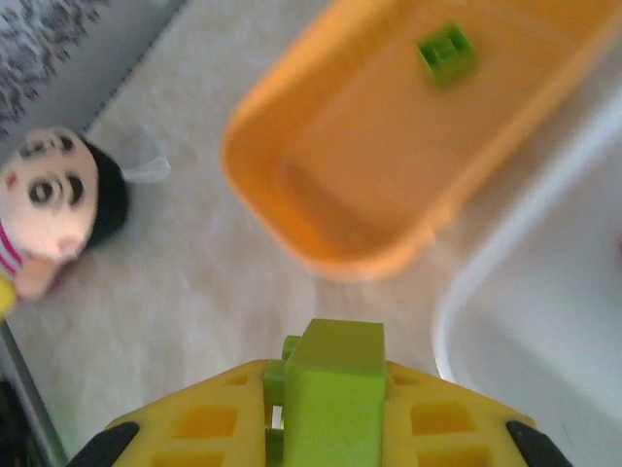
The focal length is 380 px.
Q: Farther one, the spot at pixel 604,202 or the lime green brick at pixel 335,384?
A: The spot at pixel 604,202.
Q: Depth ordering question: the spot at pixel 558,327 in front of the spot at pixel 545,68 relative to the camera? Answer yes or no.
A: Yes.
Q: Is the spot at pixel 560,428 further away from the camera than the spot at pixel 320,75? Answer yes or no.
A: No.
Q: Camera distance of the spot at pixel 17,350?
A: 0.393 m.
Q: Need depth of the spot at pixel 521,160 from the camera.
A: 0.249 m.
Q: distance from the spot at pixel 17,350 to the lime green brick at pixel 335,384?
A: 0.462 m.
